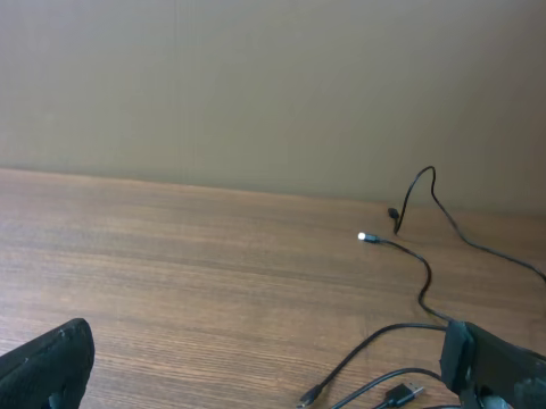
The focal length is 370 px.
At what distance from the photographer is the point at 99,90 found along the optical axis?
60.1 cm

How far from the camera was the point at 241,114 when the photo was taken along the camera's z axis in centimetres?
59.3

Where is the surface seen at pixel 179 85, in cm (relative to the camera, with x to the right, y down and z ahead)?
(-14.9, -18.9, 58.4)

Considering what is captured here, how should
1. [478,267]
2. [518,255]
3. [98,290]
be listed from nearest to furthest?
1. [98,290]
2. [478,267]
3. [518,255]

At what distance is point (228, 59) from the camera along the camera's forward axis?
1.835 feet

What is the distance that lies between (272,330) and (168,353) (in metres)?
0.095

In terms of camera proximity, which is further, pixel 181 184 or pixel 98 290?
pixel 181 184

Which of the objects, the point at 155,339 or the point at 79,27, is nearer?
the point at 155,339

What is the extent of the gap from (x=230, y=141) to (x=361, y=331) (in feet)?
1.245

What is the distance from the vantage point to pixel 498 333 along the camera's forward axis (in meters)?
0.357

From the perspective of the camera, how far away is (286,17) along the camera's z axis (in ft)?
1.726

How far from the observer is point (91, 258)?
43.5 cm

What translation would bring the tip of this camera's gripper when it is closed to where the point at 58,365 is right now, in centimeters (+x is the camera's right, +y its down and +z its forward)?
(-4.7, 0.0, -1.5)

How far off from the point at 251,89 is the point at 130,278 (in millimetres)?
336

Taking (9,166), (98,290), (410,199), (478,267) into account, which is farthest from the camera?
(9,166)

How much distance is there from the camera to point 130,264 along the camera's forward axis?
1.410 feet

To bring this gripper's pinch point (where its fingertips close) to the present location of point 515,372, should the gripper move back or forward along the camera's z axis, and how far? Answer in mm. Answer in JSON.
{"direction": "back", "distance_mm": 25}

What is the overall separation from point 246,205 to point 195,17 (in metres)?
0.289

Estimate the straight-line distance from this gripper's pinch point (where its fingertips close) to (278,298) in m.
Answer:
0.301

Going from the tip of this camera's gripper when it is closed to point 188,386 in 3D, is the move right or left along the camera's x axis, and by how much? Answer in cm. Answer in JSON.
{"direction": "left", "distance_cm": 6.6}

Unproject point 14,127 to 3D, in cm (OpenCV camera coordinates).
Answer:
(-45.7, -13.6, 64.6)

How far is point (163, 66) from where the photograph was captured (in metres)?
0.574

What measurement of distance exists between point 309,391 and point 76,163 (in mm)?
581

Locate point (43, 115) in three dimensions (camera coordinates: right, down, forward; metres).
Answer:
(-0.395, -0.154, 0.631)

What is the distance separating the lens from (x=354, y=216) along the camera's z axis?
568 millimetres

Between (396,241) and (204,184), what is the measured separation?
0.338 meters

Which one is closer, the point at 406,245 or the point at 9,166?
the point at 406,245
